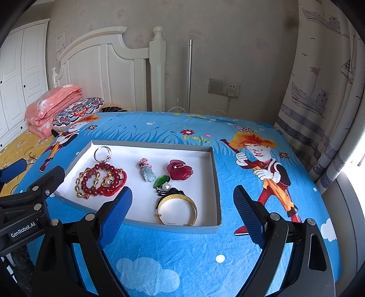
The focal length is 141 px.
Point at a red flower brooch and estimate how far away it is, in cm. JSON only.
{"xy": [180, 169], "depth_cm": 24.1}
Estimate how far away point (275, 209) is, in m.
0.196
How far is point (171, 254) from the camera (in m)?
0.147
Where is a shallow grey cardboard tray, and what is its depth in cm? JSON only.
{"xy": [215, 173], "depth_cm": 23.0}
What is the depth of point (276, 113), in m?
0.662
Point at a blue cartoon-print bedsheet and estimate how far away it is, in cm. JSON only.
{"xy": [173, 253], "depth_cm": 14.9}
